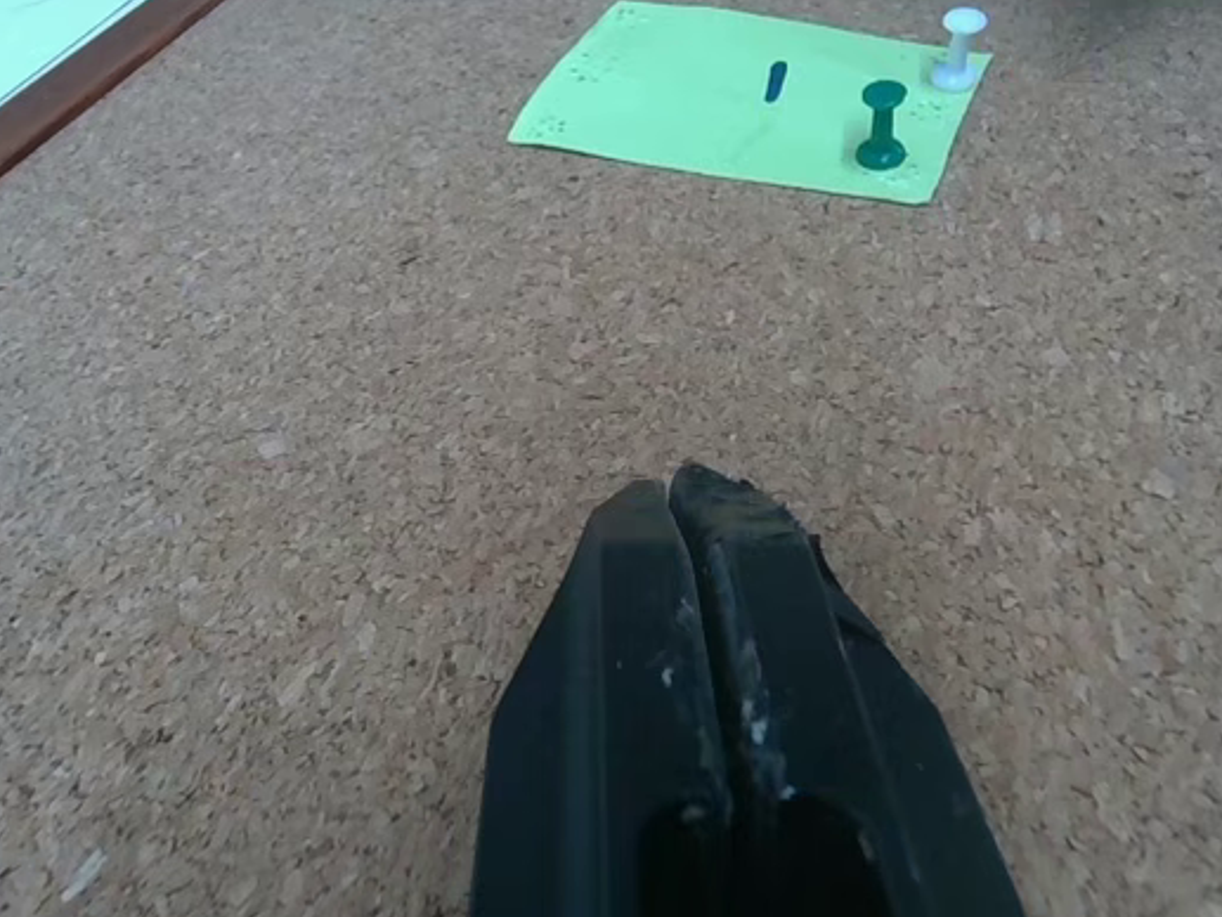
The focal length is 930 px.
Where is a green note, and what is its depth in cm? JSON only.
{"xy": [663, 81], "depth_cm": 17.5}
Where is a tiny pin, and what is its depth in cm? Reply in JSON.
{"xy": [953, 74], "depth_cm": 16.3}
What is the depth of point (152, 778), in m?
0.10
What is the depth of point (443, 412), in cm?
12.5
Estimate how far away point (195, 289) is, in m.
0.15
